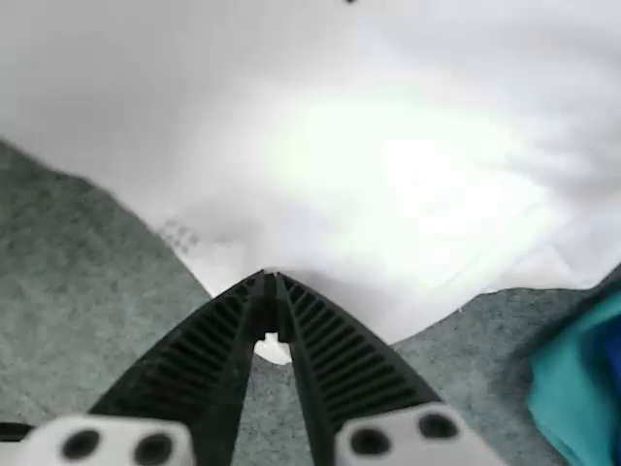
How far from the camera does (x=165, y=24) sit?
124mm

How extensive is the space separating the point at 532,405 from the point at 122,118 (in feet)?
0.530

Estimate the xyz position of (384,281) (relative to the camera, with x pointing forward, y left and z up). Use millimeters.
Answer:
(154, -28, -19)

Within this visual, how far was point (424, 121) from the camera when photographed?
128mm

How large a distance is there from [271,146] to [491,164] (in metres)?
0.067

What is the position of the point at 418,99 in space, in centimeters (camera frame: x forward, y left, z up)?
(12.6, -3.2, 3.6)

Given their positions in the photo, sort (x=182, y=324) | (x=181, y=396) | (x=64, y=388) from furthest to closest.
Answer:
1. (x=64, y=388)
2. (x=182, y=324)
3. (x=181, y=396)

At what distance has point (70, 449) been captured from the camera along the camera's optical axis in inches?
2.81

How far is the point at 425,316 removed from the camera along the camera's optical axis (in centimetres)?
15.9

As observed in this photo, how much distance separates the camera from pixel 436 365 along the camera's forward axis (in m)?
0.173

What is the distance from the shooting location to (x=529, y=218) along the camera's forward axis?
139 mm

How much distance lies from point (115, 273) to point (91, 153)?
0.150ft

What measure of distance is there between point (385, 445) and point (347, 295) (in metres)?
0.084

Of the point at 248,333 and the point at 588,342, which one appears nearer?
the point at 248,333

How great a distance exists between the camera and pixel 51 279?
6.55 inches

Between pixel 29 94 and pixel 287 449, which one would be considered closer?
pixel 29 94

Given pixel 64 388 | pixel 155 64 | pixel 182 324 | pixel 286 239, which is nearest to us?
pixel 182 324

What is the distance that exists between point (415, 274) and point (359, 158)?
0.046 m

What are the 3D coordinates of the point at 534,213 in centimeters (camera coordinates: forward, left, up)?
(13.8, -7.2, 0.4)

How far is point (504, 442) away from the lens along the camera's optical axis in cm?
19.3

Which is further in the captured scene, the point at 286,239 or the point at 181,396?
the point at 286,239

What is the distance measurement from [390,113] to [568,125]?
51 millimetres

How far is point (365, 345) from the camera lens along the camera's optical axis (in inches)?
3.96
